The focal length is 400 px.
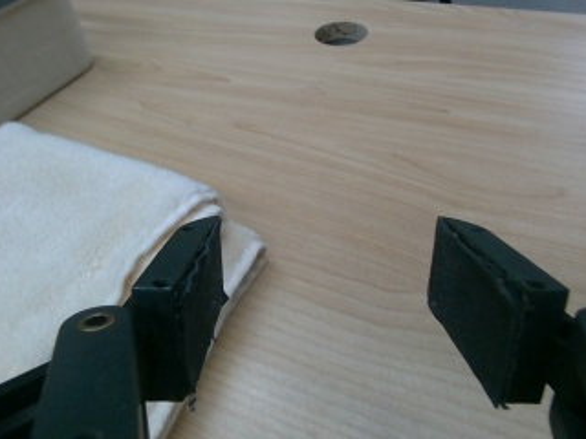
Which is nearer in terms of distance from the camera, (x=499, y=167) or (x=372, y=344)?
(x=372, y=344)

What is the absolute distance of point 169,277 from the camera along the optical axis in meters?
0.073

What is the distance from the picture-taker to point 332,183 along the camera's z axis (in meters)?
0.242

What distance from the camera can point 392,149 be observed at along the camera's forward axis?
25.8cm

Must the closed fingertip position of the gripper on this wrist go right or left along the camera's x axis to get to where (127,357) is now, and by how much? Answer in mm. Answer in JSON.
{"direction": "left", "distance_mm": 33}

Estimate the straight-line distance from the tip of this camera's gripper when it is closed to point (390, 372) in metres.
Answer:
0.085

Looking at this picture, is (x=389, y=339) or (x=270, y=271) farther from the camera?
(x=270, y=271)

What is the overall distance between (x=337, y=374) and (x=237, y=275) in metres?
0.061

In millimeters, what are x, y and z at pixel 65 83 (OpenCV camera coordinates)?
(-199, -119, 345)

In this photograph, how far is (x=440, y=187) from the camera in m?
0.232

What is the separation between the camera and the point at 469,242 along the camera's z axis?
0.085 meters

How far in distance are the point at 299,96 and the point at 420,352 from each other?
0.211 m

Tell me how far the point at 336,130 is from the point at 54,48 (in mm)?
246

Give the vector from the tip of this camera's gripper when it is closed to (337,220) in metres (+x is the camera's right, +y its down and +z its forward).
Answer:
(0.016, -0.006, 0.110)

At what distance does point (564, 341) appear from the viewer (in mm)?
68

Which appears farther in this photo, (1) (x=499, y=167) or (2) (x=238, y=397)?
(1) (x=499, y=167)

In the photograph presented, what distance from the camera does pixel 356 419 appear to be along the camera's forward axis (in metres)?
0.155

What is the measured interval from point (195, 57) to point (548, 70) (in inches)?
11.56

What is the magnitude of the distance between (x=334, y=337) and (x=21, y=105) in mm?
310

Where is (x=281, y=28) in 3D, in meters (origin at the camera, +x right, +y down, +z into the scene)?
(-0.012, -0.188, 0.389)

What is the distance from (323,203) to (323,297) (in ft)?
0.201

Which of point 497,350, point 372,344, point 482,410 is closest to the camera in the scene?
point 497,350

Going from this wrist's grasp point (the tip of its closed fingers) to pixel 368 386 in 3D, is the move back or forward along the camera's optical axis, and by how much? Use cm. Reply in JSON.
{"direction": "forward", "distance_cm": 5.0}

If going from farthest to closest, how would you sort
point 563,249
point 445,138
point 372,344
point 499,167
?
point 445,138 → point 499,167 → point 563,249 → point 372,344

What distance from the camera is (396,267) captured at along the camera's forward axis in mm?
199

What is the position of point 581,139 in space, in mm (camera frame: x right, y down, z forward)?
(181, -50, 248)

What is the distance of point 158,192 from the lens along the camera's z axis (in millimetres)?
175
